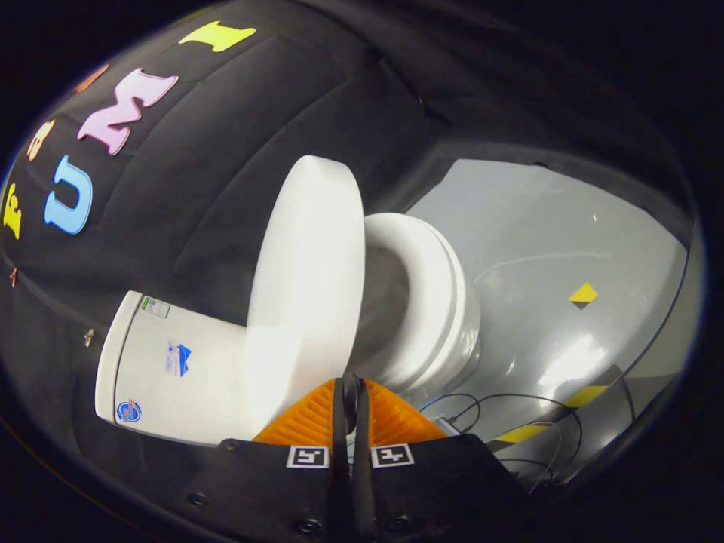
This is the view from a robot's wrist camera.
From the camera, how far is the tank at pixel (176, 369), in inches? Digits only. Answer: 12.0
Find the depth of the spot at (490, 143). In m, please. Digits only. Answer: 0.680
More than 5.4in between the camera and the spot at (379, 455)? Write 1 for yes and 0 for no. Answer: 0
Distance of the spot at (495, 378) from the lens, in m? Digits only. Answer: 0.401
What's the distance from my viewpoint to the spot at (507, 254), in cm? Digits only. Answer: 52.6
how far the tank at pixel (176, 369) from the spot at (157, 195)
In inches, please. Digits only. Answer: 23.9
